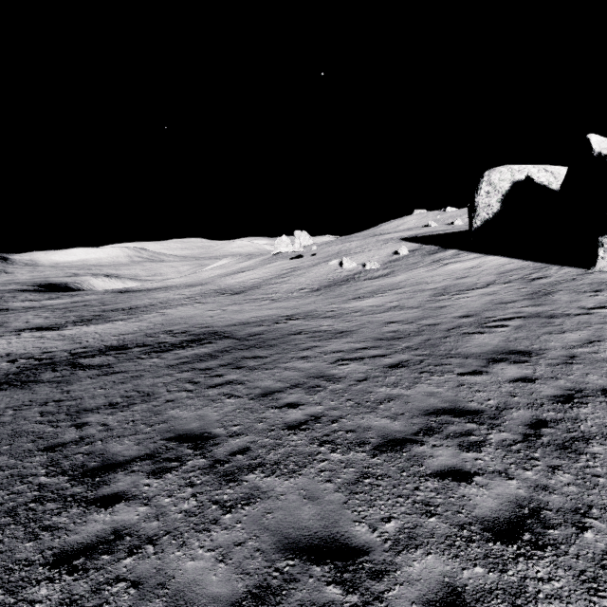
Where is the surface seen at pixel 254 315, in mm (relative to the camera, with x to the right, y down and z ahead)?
(-3729, 905, 23172)

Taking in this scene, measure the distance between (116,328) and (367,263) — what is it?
85.0ft

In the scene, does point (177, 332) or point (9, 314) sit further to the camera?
point (9, 314)

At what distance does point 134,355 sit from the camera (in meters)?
16.0

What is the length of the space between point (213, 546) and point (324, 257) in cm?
4983

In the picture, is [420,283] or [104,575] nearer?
[104,575]

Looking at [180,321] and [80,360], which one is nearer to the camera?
[80,360]

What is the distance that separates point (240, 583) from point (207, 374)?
326 inches

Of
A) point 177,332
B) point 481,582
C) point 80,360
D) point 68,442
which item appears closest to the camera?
point 481,582

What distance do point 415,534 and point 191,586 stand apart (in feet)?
9.29

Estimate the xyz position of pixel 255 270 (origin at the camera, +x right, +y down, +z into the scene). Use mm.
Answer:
(-9227, -6304, 58469)

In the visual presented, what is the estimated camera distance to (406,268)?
29234 millimetres

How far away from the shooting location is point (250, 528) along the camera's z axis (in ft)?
14.2

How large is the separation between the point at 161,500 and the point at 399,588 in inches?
152

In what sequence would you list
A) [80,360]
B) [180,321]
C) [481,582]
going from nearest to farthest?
[481,582] < [80,360] < [180,321]

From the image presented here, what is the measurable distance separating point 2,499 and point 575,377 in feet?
40.4

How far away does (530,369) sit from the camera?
803 centimetres

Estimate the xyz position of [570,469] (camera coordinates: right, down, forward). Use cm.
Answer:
(414, 257, 471)

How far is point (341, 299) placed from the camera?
2295cm

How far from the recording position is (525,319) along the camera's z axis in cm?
1191

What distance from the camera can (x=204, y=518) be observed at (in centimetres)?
461

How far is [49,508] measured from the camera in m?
5.16

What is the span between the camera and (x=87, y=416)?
8.81 metres
